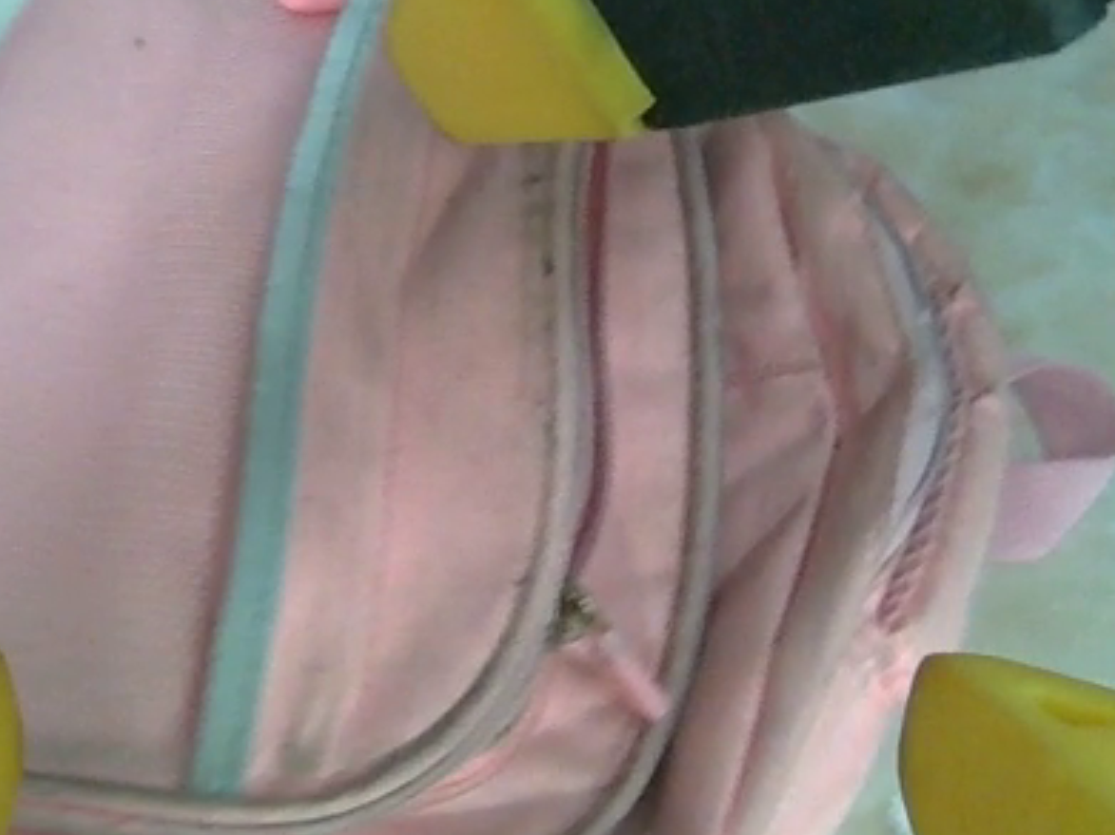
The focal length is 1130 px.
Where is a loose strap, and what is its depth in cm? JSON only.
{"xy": [1056, 460], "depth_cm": 28.7}
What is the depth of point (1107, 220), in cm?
34.1
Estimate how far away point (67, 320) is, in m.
0.22
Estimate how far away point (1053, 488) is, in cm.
27.5
